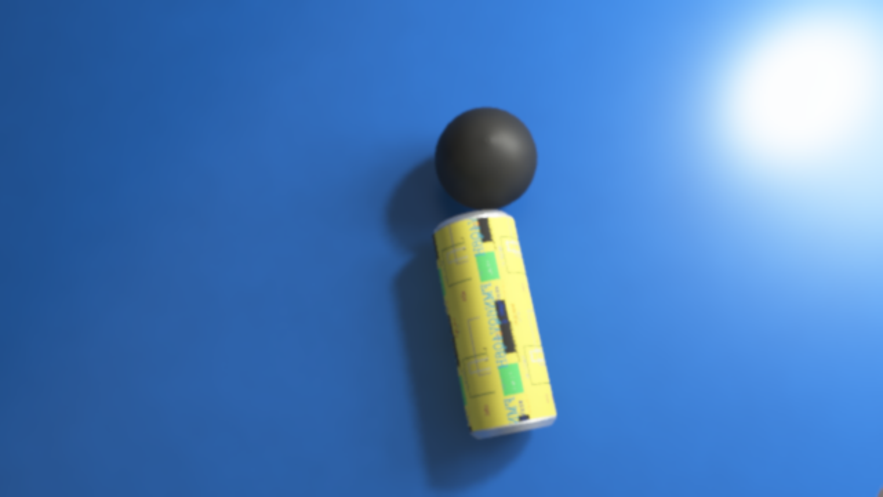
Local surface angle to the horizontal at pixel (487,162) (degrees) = 24
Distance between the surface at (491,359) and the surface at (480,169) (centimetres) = 11
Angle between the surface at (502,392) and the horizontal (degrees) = 8
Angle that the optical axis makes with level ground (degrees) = 76
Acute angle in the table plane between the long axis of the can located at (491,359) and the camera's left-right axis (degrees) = 79
